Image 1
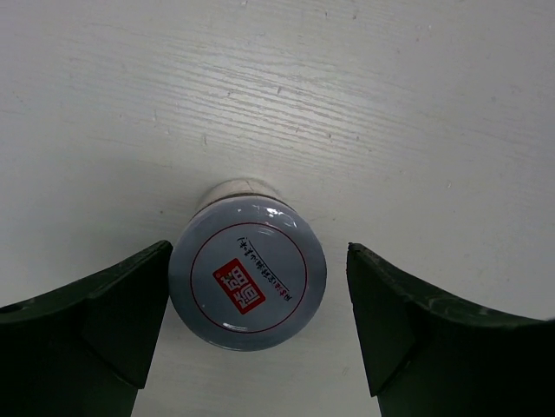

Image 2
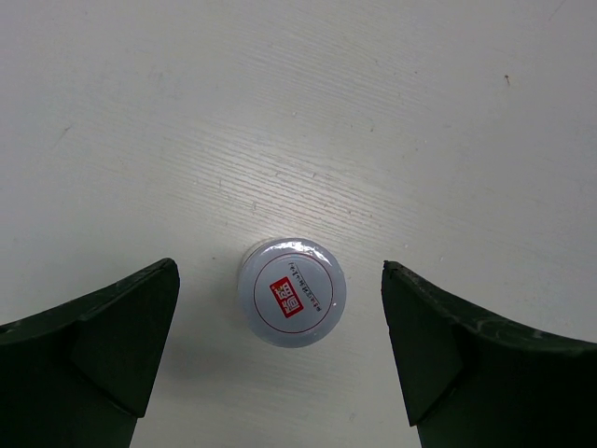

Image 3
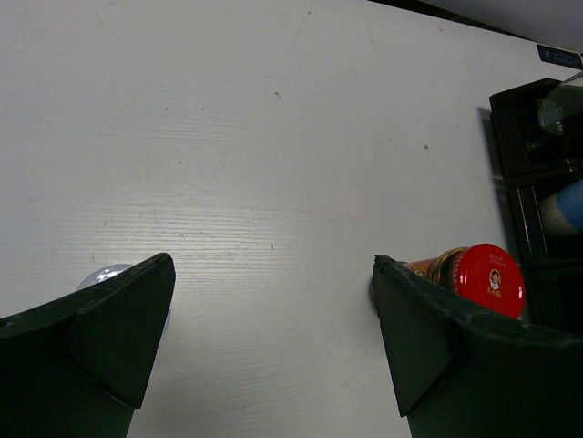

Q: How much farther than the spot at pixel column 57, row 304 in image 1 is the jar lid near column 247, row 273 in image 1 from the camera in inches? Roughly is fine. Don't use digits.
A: Two inches.
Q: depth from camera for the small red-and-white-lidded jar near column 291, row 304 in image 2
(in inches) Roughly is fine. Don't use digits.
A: Eight inches.
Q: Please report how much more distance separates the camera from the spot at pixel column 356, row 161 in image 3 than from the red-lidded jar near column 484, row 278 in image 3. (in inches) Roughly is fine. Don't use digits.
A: Six inches.
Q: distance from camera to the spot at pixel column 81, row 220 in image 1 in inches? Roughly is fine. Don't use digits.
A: Eight inches.
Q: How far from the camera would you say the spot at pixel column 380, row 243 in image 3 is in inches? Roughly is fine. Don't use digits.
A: Sixteen inches.
